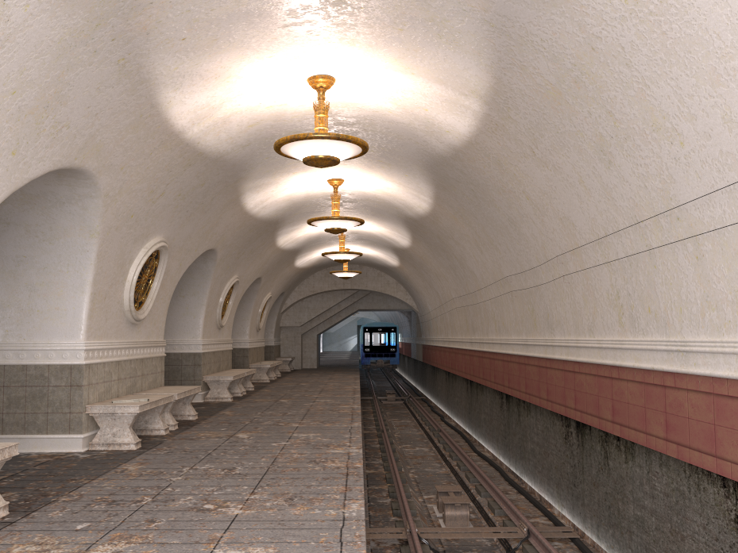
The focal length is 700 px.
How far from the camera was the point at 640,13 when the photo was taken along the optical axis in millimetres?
4216

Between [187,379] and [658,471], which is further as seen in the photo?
[187,379]

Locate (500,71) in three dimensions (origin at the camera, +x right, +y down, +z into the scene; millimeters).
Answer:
(1135, -1772, 6100)

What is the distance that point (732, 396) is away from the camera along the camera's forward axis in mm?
4717

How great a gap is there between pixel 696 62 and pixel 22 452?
7.51m

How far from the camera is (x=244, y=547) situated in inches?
165

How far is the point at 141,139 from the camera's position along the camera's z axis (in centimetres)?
715

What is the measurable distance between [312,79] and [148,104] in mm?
1750

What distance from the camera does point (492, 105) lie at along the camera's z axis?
22.5ft

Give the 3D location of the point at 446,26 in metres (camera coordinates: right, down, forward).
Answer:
(0.64, -2.06, 5.82)

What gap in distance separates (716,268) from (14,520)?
202 inches

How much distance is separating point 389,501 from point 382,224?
7881mm

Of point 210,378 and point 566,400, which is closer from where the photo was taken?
point 566,400

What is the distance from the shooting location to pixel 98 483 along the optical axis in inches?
239

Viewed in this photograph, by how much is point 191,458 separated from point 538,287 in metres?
4.90

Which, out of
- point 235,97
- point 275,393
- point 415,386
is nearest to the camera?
point 235,97

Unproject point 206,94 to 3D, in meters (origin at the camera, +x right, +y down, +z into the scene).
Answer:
(-1.65, -1.86, 7.16)

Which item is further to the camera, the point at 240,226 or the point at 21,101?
the point at 240,226

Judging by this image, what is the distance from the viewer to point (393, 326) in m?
40.0

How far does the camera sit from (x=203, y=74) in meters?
6.72

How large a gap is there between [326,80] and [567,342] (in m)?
4.07

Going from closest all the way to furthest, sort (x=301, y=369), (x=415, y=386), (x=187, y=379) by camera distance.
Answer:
(x=187, y=379), (x=301, y=369), (x=415, y=386)

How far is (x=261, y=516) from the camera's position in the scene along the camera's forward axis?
16.2 feet
